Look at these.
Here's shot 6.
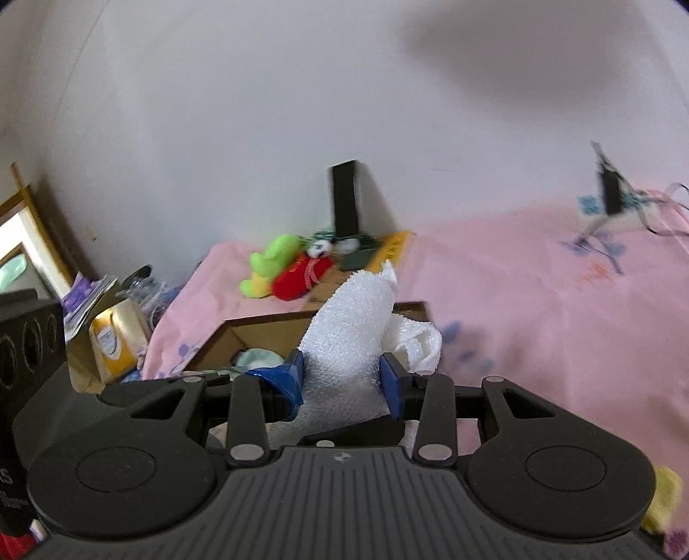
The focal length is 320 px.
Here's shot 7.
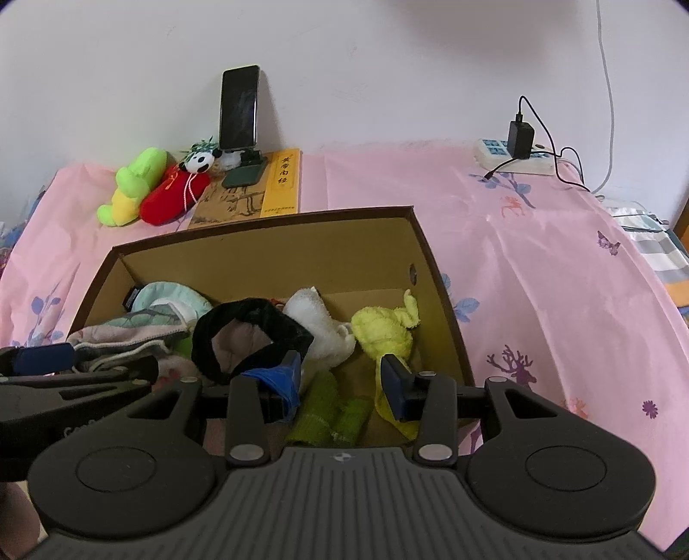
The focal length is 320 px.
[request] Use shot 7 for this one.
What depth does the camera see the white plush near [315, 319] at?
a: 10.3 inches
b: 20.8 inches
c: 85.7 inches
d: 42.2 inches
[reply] a: 10.3 inches
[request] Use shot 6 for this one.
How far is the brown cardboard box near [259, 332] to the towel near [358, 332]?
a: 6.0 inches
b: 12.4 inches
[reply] b: 12.4 inches
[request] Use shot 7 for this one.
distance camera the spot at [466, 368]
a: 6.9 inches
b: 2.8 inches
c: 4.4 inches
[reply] a: 6.9 inches
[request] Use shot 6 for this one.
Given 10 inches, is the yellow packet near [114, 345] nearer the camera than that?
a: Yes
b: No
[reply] b: No
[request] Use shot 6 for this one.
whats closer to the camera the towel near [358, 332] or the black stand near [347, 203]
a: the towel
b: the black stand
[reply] a: the towel
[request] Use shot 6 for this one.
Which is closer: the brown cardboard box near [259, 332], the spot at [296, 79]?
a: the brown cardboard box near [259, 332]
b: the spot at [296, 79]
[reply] a: the brown cardboard box near [259, 332]
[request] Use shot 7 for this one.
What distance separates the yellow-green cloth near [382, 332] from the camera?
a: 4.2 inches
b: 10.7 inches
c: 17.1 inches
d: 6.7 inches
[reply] b: 10.7 inches
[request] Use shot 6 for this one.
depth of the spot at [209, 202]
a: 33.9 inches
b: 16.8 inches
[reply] a: 33.9 inches
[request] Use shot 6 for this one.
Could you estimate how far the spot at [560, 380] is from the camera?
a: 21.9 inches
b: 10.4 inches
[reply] b: 10.4 inches
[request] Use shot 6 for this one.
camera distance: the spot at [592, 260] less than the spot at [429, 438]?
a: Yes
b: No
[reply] b: No
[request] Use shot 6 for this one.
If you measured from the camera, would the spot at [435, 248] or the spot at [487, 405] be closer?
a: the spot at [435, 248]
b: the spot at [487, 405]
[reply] b: the spot at [487, 405]
